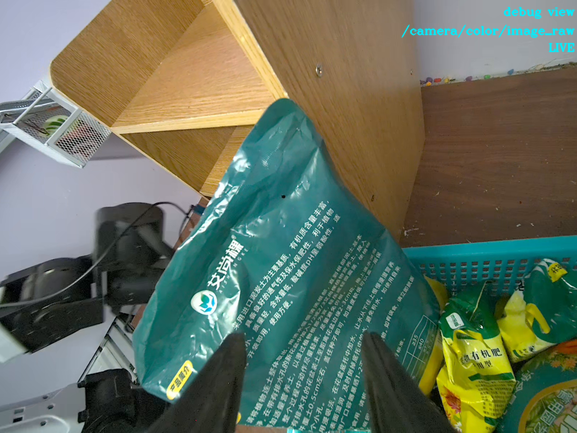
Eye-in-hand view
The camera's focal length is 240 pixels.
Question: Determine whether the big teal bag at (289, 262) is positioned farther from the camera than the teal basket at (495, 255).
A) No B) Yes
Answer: A

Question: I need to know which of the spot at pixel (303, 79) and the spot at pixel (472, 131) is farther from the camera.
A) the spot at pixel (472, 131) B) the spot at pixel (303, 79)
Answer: A

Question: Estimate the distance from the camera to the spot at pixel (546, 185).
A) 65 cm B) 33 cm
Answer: B

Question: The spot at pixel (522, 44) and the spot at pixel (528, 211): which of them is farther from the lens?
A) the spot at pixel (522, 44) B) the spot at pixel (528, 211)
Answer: A

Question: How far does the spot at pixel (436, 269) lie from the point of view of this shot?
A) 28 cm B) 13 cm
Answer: A

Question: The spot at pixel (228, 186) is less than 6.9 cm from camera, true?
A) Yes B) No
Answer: B

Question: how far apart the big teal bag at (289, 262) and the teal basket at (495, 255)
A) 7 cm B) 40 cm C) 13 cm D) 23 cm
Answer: D

